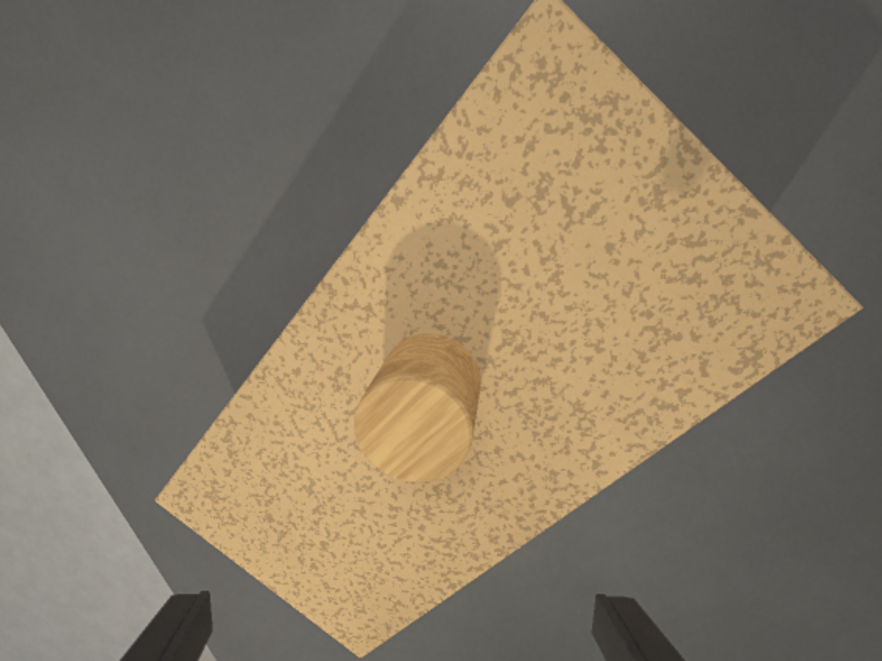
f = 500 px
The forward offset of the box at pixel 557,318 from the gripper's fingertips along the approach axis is 7.2 centimetres.
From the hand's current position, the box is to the right.
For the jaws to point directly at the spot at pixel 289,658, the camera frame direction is down.
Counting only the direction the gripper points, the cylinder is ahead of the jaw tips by 4.6 centimetres.
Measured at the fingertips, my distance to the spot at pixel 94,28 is 29.3 centimetres.
